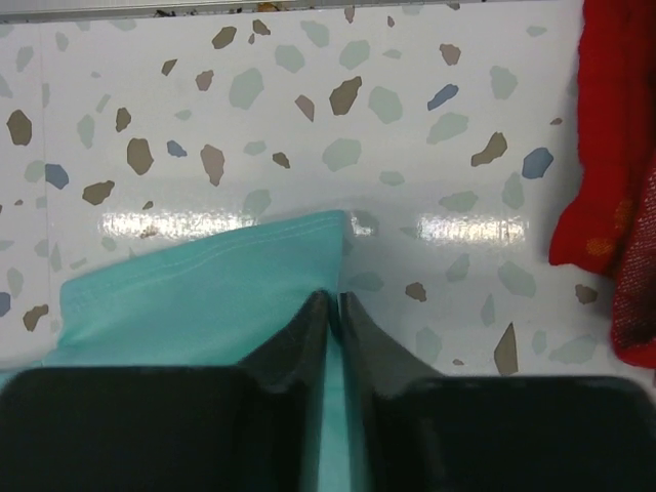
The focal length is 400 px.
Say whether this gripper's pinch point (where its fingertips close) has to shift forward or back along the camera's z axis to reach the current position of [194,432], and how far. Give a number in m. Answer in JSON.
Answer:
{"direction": "back", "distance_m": 0.108}

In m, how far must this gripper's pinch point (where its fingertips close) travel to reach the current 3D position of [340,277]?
0.053

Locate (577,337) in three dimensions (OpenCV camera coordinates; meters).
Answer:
(0.116, 0.041, 0.191)

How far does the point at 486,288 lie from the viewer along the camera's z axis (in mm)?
195

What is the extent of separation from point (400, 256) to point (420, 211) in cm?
2.4

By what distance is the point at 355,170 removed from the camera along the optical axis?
198 millimetres

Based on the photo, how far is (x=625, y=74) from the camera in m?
0.166

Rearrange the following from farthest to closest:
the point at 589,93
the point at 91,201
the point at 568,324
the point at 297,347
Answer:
the point at 91,201, the point at 568,324, the point at 589,93, the point at 297,347

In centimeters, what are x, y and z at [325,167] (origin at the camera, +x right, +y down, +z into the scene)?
(-0.5, -4.2, 19.9)

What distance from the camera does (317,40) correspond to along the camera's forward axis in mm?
195

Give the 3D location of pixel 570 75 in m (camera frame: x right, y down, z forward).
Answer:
(0.107, -0.081, 0.183)

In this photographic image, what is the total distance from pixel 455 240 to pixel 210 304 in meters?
0.125

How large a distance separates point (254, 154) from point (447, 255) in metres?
0.108

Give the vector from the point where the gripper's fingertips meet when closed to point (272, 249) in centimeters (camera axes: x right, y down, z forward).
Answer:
(-3.0, -1.9, 4.9)

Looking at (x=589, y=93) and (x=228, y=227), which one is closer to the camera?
(x=589, y=93)

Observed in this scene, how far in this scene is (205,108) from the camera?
0.204 meters

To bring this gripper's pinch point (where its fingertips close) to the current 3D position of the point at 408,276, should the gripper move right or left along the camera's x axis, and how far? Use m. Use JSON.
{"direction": "right", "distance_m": 0.037}

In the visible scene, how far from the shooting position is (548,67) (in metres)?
0.184

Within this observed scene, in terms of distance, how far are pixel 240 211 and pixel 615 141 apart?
0.171 m

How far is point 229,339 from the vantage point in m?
0.200

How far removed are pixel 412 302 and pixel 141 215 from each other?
5.81 inches

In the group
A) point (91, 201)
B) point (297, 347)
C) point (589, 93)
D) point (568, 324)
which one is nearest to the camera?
point (297, 347)

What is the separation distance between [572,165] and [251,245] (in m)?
0.157

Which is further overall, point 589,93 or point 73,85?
point 73,85

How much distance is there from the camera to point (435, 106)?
191 millimetres

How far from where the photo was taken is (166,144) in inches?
8.17
